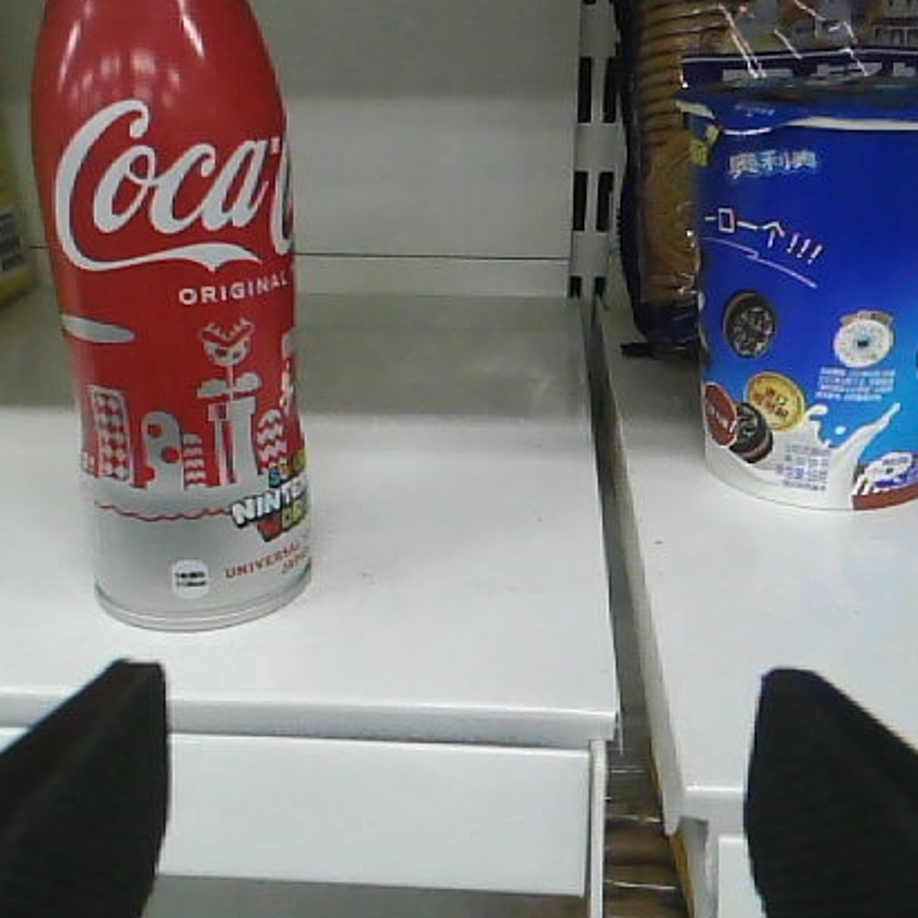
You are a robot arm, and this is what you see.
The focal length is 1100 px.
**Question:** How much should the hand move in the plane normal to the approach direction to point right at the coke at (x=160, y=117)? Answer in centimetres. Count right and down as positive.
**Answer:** [-5.7, -5.8]

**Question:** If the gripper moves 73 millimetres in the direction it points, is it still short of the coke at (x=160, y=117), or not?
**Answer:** Yes

